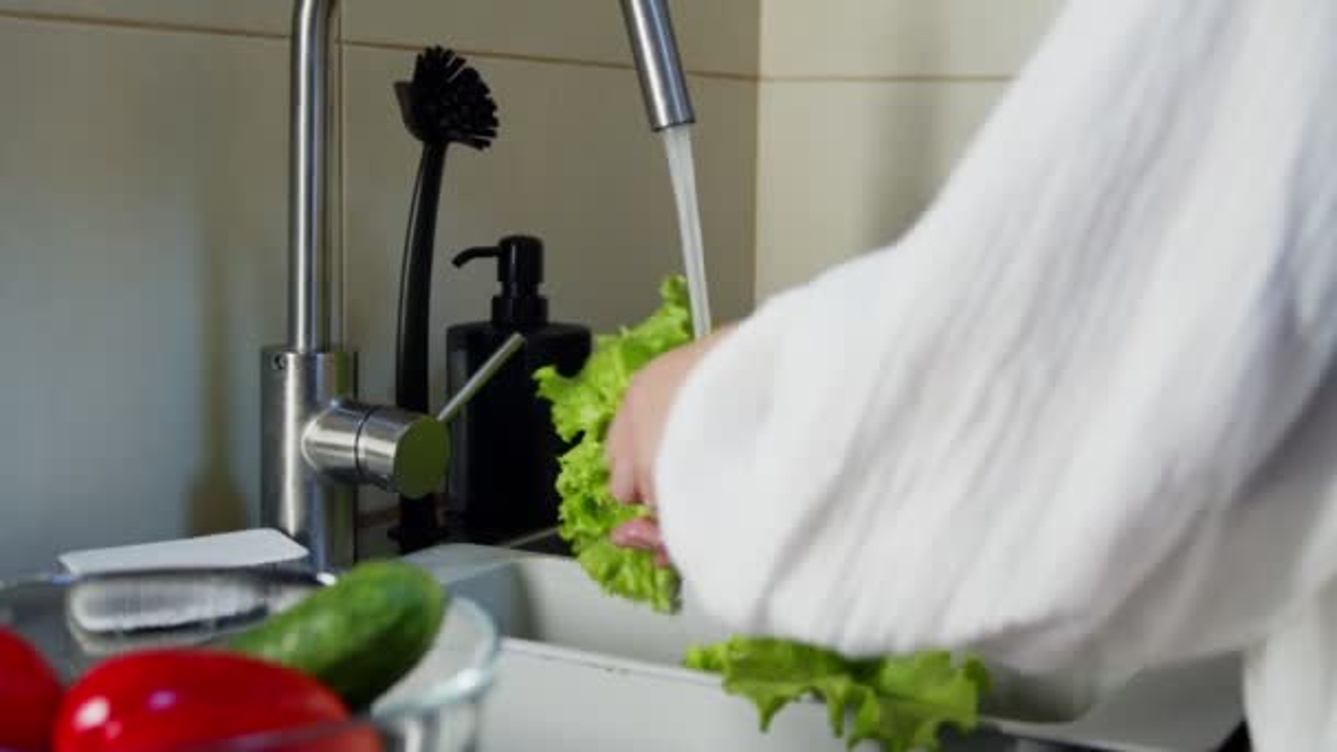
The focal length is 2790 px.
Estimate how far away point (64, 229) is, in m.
1.433
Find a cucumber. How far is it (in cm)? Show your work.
Pixel: (355, 629)
Endpoints: (225, 647), (445, 603)
Span in pixels = sqrt((445 - 225)^2 + (647 - 603)^2) = 224 px
Physical span: about 8.0 cm
Distance from the camera = focal length * physical span / span in pixels = 2790 * 8.0 / 224 = 99.6 cm
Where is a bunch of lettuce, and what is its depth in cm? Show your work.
Pixel: (588, 454)
Endpoints: (605, 590), (671, 278)
Span in pixels = sqrt((671 - 605)^2 + (590 - 278)^2) = 319 px
Physical span: about 16.4 cm
Distance from the camera = focal length * physical span / span in pixels = 2790 * 16.4 / 319 = 143.4 cm
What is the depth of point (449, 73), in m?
1.537
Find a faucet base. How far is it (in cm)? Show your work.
Pixel: (289, 462)
Endpoints: (293, 350), (317, 570)
Span in pixels = sqrt((317 - 293)^2 + (570 - 350)^2) = 221 px
Physical span: about 11.6 cm
Distance from the camera = focal length * physical span / span in pixels = 2790 * 11.6 / 221 = 146.4 cm
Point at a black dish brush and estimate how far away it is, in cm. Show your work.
Pixel: (436, 126)
Endpoints: (405, 553), (445, 51)
Span in pixels = sqrt((445 - 405)^2 + (553 - 51)^2) = 504 px
Physical span: about 27.8 cm
Distance from the camera = focal length * physical span / span in pixels = 2790 * 27.8 / 504 = 153.9 cm
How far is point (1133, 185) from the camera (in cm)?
101.5
